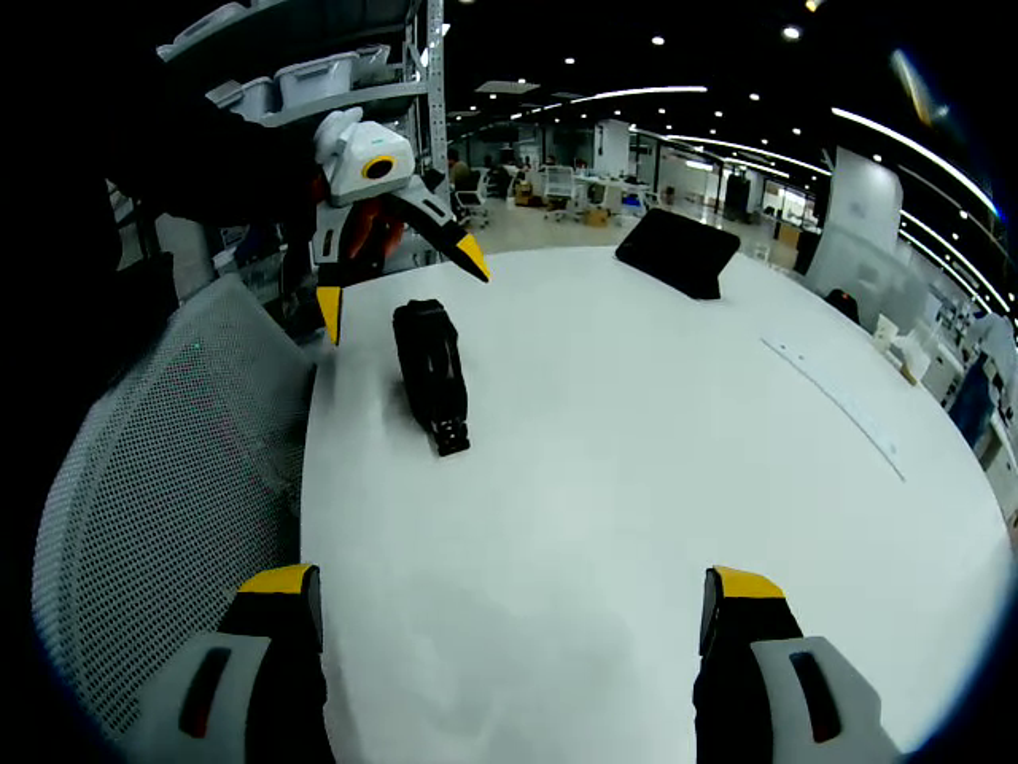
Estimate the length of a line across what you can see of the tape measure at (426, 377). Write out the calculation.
Actual span ≈ 4.7 cm
Edge pixels: (404, 382), (462, 371)
Apparent span = sqrt((462 - 404)^2 + (382 - 371)^2) = 59 px
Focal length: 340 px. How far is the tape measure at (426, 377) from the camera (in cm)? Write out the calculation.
Distance from the camera = focal length * actual span / apparent span = 340 * 4.7 / 59 = 27.1 cm
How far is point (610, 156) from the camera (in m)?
4.678
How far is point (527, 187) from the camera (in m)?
4.450
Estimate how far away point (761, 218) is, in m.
4.007
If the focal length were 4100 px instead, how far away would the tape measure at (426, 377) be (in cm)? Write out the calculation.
Distance from the camera = focal length * actual span / apparent span = 4100 * 4.7 / 59 = 326.6 cm
